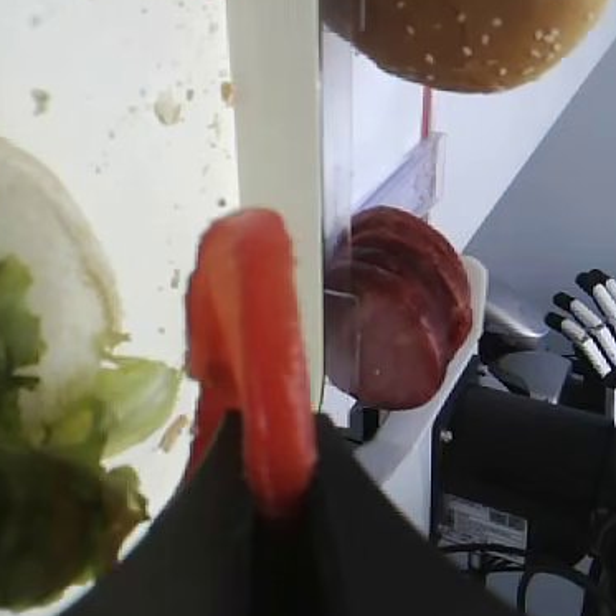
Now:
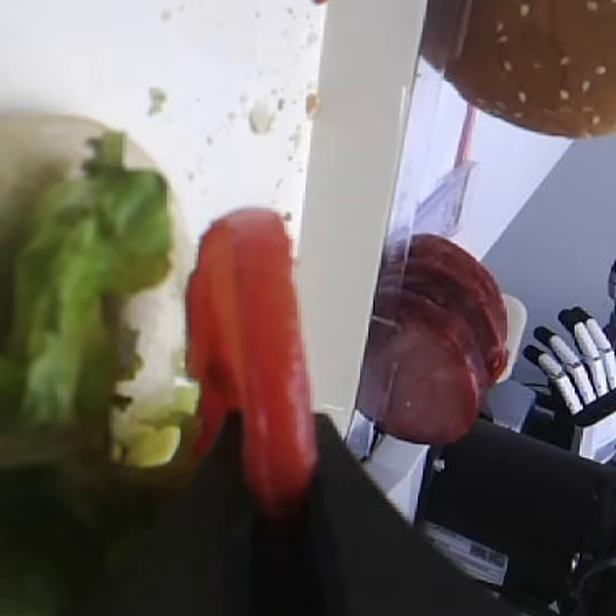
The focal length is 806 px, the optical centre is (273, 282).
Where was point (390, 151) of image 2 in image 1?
[310, 127]
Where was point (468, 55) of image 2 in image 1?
[372, 25]
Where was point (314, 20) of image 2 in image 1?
[212, 10]
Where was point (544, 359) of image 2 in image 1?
[566, 324]
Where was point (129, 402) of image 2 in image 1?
[38, 382]
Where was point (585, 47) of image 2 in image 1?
[477, 1]
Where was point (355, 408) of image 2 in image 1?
[326, 382]
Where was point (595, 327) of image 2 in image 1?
[615, 287]
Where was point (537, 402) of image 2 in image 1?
[572, 369]
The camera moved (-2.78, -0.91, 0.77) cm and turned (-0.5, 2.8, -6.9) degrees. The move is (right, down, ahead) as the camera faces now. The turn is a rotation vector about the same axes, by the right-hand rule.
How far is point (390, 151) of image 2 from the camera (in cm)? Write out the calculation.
Match in image 1: (310, 127)
Lens distortion: small
Corrected for the turn = (310, 127) rotated by (0.5, -2.8, 6.9) degrees = (289, 123)
Shift in x = 289 - 390 = -101 px
Pixels from centre = 289 - 273 = 16 px
Depth = (focal length * move right - pixels from centre * move ahead) / shift = (806 * (-2.78) - 16 * 0.77) / (-101) = (-2240.68 - 12.32) / (-101) = -2253 / (-101) = 22.3 cm
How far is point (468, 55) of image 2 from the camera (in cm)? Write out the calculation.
Match in image 1: (372, 25)
Lens distortion: small
Corrected for the turn = (372, 25) rotated by (0.5, -2.8, 6.9) degrees = (363, 30)
Shift in x = 363 - 468 = -105 px
Pixels from centre = 363 - 273 = 90 px
Depth = (focal length * move right - pixels from centre * move ahead) / shift = (806 * (-2.78) - 90 * 0.77) / (-105) = (-2240.68 - 69.3) / (-105) = -2309.98 / (-105) = 22.0 cm
